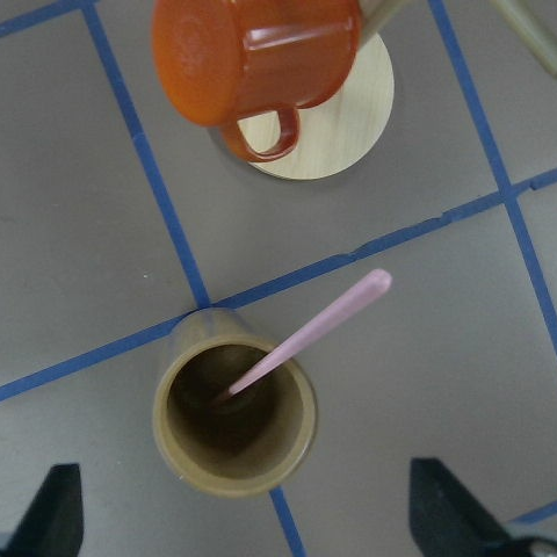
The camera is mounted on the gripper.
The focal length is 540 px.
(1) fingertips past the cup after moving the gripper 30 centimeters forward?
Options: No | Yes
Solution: Yes
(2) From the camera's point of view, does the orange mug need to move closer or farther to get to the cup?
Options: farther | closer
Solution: farther
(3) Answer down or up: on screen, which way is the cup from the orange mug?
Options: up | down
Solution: down
